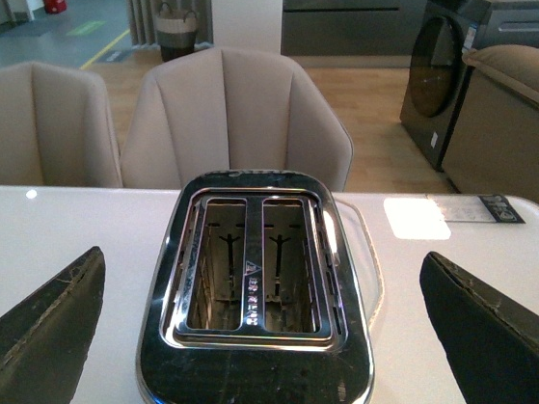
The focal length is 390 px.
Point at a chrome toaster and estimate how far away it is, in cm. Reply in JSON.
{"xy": [255, 319], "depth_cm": 25.6}
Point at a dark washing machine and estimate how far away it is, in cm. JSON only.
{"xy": [495, 17], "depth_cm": 164.6}
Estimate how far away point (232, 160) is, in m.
0.911
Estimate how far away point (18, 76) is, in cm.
84.3
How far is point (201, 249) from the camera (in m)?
0.329
